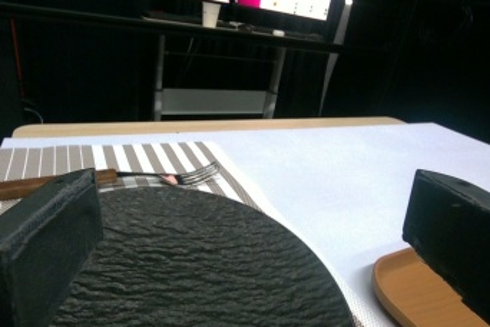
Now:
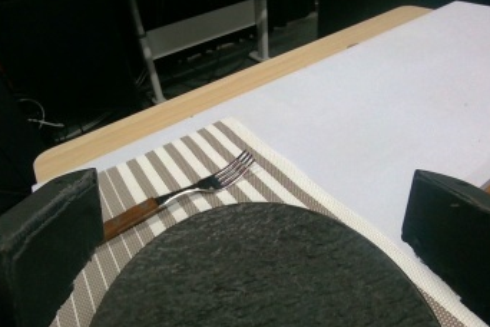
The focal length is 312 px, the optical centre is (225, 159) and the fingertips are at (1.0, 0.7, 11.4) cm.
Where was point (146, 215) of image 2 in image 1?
[102, 182]
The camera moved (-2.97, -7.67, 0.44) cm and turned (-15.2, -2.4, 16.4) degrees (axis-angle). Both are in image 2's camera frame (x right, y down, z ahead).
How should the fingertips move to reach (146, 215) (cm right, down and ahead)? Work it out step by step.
Same point in image 1: (102, 182)
Lens distortion: small
With the camera's turn undone = (102, 182) rotated by (15.2, 2.4, -16.4) degrees = (116, 132)
Parallax in y = 132 - 215 = -83 px
Pixels from centre = 132 - 159 = -27 px
Depth = (focal length * move down - pixels from centre * move ahead) / parallax = (312 * (-7.67) - (-27) * 0.44) / (-83) = (-2393.04 - (-11.88)) / (-83) = -2381.16 / (-83) = 28.7 cm
Right of the camera = (x - centre x) * depth / focal length = (146 - 225) * 28.7 / 312 = -7.3 cm
Down from the camera = (y - centre y) * depth / focal length = (215 - 159) * 28.7 / 312 = 5.2 cm
From the fingertips = (right, down, depth) - fingertips = (-7.3, 5.2, 28.7) - (1.0, 0.7, 11.4) = (-8.3, 4.5, 17.3) cm
Would closing now pinch that exact spot? no
